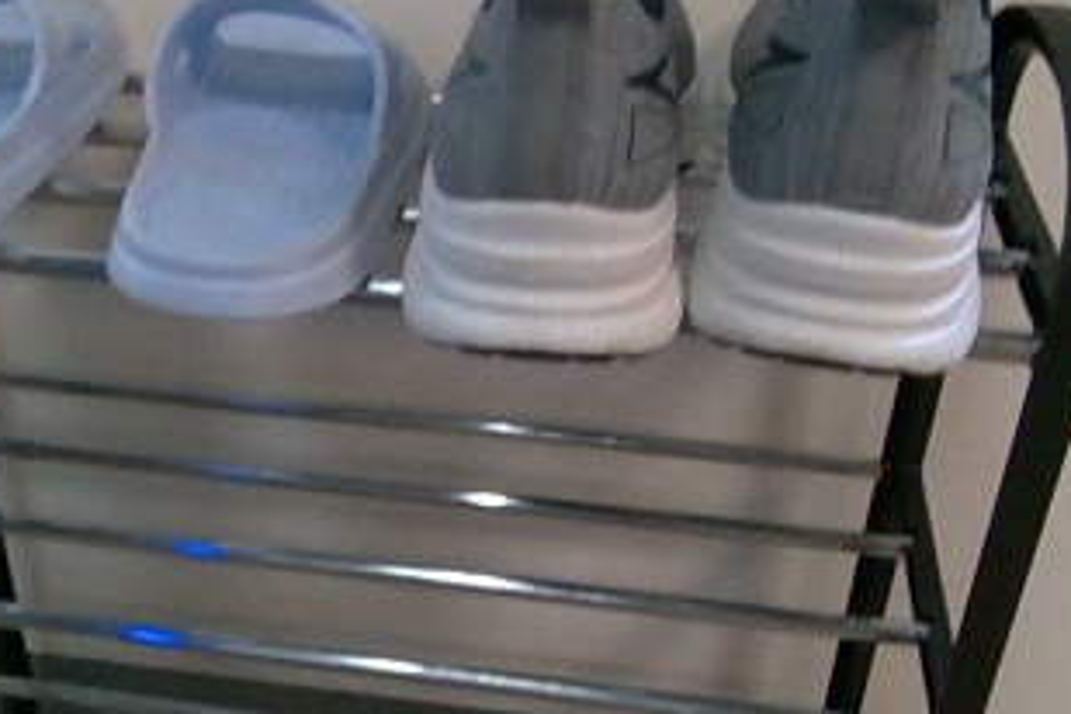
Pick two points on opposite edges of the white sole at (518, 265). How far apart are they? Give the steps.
True span ≈ 7.5 cm
Edge pixels: (412, 255), (677, 282)
Span in the image = √((677 − 412)² + (282 − 255)²) = 266 px
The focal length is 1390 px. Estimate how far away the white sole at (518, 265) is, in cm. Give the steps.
Depth = focal length × true span / span in the image = 1390 × 7.5 / 266 = 39.2 cm
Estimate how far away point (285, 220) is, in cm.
42.3
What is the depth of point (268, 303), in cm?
41.5
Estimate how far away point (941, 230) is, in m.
0.352
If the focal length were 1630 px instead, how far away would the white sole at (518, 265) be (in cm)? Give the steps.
Depth = focal length × true span / span in the image = 1630 × 7.5 / 266 = 46.0 cm
